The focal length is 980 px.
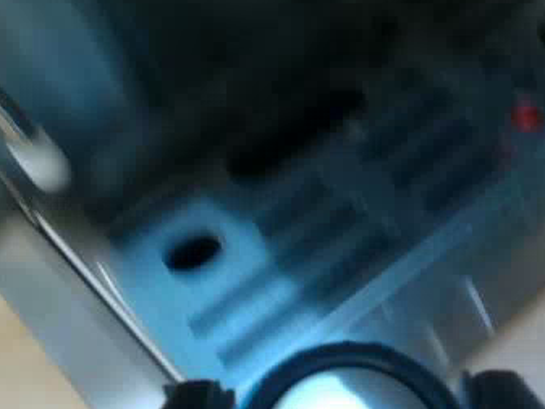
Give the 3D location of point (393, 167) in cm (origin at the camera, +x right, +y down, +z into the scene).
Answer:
(3.9, -1.2, 31.3)

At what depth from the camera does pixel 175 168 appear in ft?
1.096

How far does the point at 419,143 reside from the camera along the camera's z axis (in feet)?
1.042

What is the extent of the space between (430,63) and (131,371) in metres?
0.146

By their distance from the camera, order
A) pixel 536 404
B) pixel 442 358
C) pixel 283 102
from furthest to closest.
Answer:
pixel 283 102 → pixel 442 358 → pixel 536 404

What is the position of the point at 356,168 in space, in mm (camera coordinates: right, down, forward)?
(27, -12, 316)

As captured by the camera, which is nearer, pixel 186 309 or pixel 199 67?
pixel 186 309

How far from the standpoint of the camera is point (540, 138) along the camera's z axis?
307 mm

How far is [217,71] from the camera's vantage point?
35.4 centimetres

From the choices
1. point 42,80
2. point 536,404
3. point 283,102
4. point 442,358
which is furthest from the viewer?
point 283,102

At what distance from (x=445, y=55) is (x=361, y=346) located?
25.4cm

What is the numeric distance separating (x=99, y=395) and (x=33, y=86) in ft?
0.321

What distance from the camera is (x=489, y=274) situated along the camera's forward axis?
0.948 feet

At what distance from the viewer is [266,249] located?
303 mm

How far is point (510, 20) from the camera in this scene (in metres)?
0.344

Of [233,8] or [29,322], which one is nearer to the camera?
[29,322]

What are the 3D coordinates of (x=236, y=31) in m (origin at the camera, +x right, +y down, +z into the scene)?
(-0.012, -0.061, 0.350)

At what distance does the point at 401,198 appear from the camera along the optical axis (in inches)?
11.97

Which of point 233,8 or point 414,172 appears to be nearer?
point 414,172

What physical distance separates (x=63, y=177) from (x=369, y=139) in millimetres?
103

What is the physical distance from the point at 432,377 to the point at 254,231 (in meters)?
0.211

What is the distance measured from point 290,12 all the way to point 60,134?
0.314 feet

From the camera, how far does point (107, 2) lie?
31.2 centimetres
